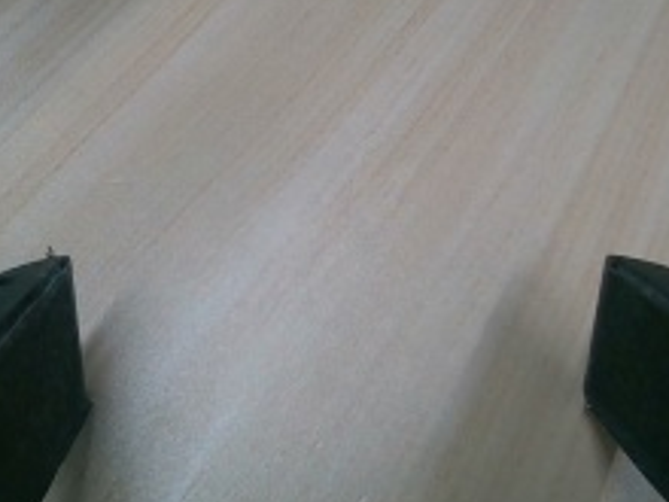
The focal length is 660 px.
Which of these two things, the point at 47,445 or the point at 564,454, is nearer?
the point at 47,445

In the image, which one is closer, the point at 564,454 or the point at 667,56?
the point at 564,454

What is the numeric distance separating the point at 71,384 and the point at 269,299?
0.175ft

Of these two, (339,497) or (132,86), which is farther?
(132,86)

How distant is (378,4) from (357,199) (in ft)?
0.220

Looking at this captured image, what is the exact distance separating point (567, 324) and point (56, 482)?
0.106 meters

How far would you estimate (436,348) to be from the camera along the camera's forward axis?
0.450ft

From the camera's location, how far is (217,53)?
6.98 inches

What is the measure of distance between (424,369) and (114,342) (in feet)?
0.210

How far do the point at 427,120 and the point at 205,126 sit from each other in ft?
0.182

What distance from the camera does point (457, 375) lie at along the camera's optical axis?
0.442 feet

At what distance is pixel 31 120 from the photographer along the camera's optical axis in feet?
0.537

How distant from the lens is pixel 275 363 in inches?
5.27

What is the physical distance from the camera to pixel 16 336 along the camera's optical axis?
0.077 metres

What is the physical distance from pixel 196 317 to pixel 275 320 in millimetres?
17

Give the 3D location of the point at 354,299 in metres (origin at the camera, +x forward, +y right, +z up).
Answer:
(0.142, 0.004, -0.010)

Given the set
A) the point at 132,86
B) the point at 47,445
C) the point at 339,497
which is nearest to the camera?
the point at 47,445

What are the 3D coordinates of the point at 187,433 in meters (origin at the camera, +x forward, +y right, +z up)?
(0.126, -0.029, -0.035)

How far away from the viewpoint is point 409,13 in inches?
7.35

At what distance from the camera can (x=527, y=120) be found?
0.553 ft

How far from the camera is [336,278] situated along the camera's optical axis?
144mm

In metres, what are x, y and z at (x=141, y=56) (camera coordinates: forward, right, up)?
(0.176, -0.053, 0.053)

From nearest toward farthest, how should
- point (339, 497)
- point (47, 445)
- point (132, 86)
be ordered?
point (47, 445) → point (339, 497) → point (132, 86)
